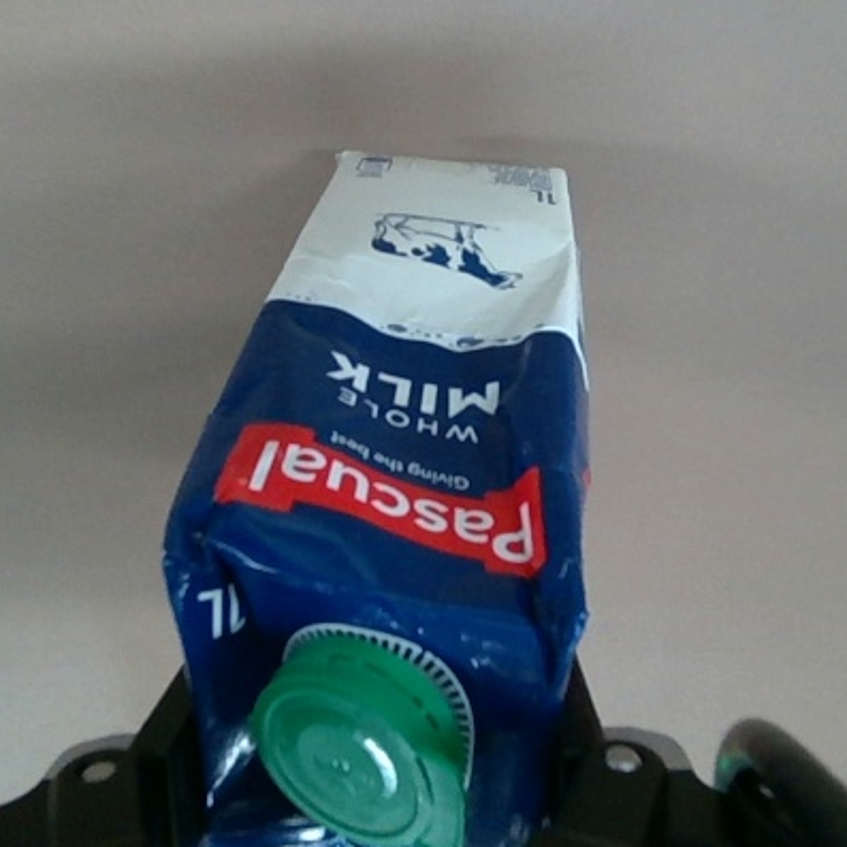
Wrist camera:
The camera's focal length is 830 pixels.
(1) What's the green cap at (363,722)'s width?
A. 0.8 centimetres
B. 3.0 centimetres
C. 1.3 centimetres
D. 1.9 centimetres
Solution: B
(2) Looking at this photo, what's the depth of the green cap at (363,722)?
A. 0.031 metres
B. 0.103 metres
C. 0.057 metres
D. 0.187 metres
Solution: B
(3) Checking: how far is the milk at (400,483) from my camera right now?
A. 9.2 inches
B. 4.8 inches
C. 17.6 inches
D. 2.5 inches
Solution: B
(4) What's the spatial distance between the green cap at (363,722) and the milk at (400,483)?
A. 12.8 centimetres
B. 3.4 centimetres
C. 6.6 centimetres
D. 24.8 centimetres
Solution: B
